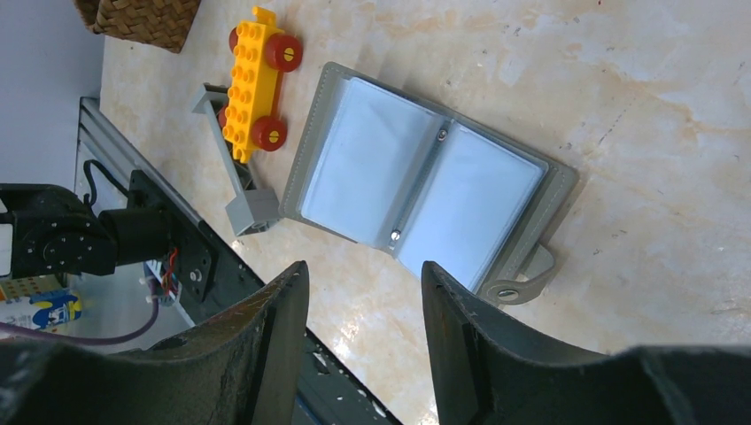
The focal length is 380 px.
How wide must the gripper open to fit around the red wheel at <282, 52>?
Options: 1.3 centimeters | 2.8 centimeters
2.8 centimeters
Which is nearer in depth, the brown woven tray at <152, 22> or the red wheel at <282, 52>?
Options: the red wheel | the brown woven tray
the red wheel
How far is the red wheel at <282, 52> to the brown woven tray at <152, 22>?
Options: 55.9 centimeters | 16.4 centimeters | 103.5 centimeters | 30.2 centimeters
16.4 centimeters
